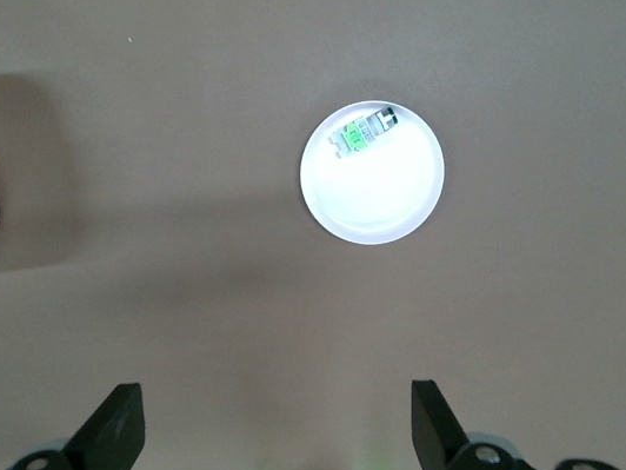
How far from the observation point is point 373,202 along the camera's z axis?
0.606m

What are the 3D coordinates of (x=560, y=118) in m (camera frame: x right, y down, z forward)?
(0.318, -0.150, 0.581)

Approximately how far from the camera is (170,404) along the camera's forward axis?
2.236 feet

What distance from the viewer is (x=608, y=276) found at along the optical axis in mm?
632

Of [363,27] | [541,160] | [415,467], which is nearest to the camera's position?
[363,27]

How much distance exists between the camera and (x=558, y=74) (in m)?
0.568

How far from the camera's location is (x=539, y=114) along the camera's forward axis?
0.580 metres

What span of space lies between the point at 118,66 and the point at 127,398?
0.537 m

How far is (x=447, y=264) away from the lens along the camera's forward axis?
2.062 ft

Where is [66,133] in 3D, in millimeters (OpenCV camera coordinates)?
(-323, -133, 586)

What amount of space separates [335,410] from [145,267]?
347mm

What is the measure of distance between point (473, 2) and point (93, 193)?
544 millimetres

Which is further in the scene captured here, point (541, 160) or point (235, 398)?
point (235, 398)

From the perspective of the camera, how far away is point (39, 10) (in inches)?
21.62

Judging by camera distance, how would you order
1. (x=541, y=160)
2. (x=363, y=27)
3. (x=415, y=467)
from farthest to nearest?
(x=415, y=467) > (x=541, y=160) > (x=363, y=27)

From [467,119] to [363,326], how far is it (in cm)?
31.4

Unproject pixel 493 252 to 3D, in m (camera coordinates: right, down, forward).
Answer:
(0.246, 0.024, 0.624)

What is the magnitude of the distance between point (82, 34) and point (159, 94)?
118 mm

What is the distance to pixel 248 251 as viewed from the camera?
2.048ft

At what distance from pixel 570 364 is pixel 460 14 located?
0.510m

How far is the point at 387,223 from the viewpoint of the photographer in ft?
2.007

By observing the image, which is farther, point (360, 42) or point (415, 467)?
point (415, 467)

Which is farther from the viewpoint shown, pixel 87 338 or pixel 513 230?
pixel 87 338
